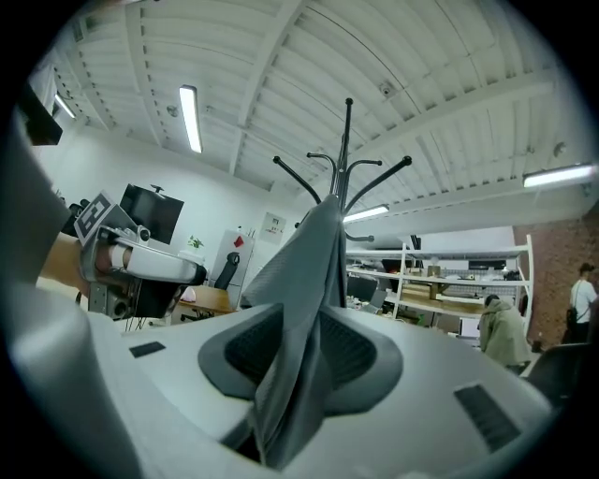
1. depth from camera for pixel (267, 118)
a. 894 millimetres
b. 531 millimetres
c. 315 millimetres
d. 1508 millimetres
d
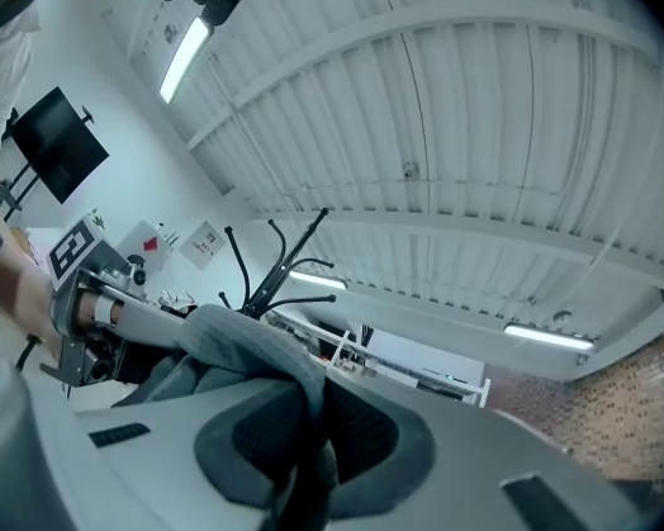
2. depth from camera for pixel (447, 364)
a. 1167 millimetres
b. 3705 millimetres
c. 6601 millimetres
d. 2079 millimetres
b
